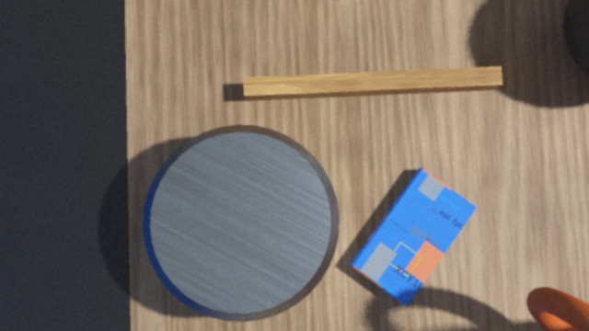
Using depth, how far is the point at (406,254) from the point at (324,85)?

88 mm

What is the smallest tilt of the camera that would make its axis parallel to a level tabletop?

84 degrees

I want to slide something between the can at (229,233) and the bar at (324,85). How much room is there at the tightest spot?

17 mm

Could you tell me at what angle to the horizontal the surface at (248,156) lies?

0 degrees

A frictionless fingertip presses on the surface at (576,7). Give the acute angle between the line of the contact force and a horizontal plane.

9 degrees

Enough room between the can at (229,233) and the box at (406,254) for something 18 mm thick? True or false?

false

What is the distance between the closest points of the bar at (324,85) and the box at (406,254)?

37 mm

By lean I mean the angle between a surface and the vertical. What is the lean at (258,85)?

90 degrees

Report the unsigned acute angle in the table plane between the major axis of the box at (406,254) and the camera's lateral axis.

54 degrees

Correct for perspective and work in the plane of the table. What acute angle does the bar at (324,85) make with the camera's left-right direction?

3 degrees

